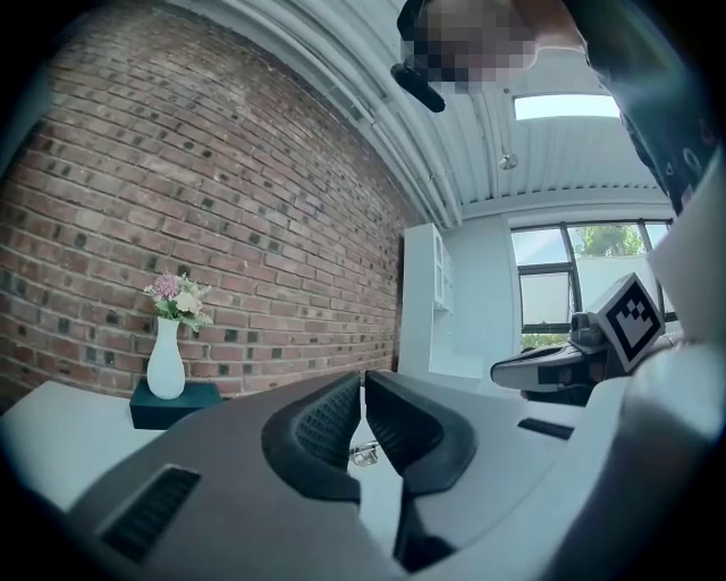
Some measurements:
Of the two, pixel (349, 361) and pixel (255, 159), which is closest to the camera?
Answer:
Pixel (255, 159).
closer to camera: pixel (304, 402) or pixel (456, 220)?
Answer:
Pixel (304, 402).
As seen in the photo, which lies farther from the camera: pixel (301, 306) or pixel (467, 363)?
Answer:
Pixel (467, 363).
